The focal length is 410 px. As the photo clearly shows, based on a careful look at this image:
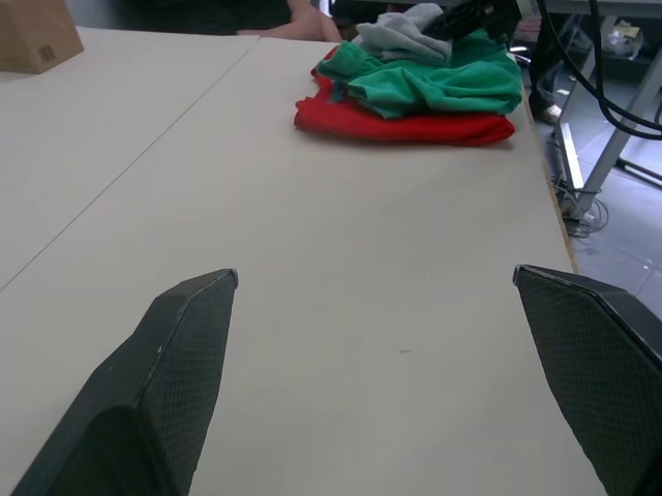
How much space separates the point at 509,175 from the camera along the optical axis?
38.3cm

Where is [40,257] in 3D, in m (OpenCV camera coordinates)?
(-0.221, 0.009, 0.304)

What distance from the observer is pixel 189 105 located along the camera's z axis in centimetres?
49.9

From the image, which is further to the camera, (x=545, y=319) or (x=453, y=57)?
(x=453, y=57)

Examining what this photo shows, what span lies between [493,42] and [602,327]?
1.661 ft

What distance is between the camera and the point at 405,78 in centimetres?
41.7

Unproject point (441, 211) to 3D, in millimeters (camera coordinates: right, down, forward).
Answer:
(93, -29, 340)

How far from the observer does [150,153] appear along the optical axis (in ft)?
1.36

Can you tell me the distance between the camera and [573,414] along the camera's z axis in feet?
0.25

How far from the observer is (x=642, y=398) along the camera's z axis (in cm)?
5.9

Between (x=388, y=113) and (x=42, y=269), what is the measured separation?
0.34 meters

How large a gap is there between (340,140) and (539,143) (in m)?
0.21

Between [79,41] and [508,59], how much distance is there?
2.153 feet

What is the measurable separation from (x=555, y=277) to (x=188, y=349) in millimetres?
75

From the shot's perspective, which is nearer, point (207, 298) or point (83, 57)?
point (207, 298)

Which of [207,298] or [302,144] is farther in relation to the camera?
[302,144]

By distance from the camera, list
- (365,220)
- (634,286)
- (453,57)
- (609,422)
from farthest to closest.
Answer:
(634,286) > (453,57) > (365,220) > (609,422)

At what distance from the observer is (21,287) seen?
28.1cm

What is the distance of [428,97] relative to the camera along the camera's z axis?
407 mm

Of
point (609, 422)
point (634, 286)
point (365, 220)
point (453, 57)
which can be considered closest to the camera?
point (609, 422)

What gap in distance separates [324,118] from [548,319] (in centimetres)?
38.0

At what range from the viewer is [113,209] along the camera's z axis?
13.68 inches

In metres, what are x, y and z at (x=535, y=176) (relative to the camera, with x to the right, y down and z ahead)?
(0.196, -0.067, 0.382)
